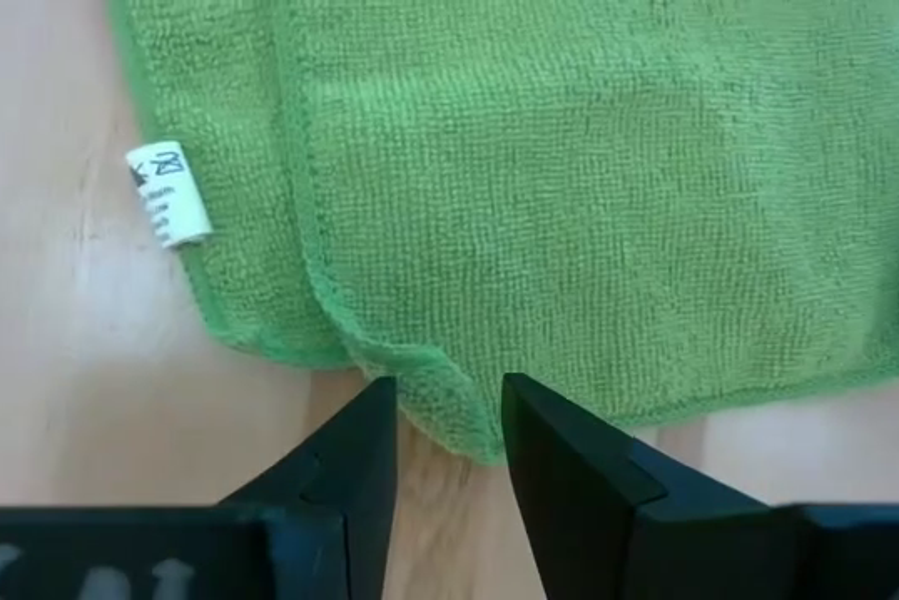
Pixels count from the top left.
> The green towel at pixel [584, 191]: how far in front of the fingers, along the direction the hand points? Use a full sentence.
In the gripper's forward direction, the gap from the tips to the green towel at pixel [584, 191] measures 3.4 centimetres.
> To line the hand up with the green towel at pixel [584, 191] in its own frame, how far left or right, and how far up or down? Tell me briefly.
Go 3.4 centimetres right and 3.7 centimetres up.
